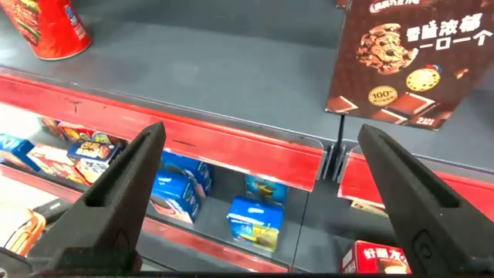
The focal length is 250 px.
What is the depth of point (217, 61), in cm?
28.2
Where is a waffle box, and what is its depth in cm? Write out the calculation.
Position in the image: (255, 216)
Edges: (227, 216), (279, 229)
Size in the image = √((279 - 227)² + (229 - 216)²) = 54 px
Physical size ≈ 9.7 cm
Distance from the camera = focal length · physical size / size in the image = 250 · 9.7 / 54 = 44.9 cm
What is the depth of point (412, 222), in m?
0.083
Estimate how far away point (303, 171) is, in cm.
21.4
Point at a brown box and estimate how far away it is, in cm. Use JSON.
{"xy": [415, 52], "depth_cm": 15.7}
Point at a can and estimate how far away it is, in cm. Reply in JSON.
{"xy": [47, 22], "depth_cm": 27.0}
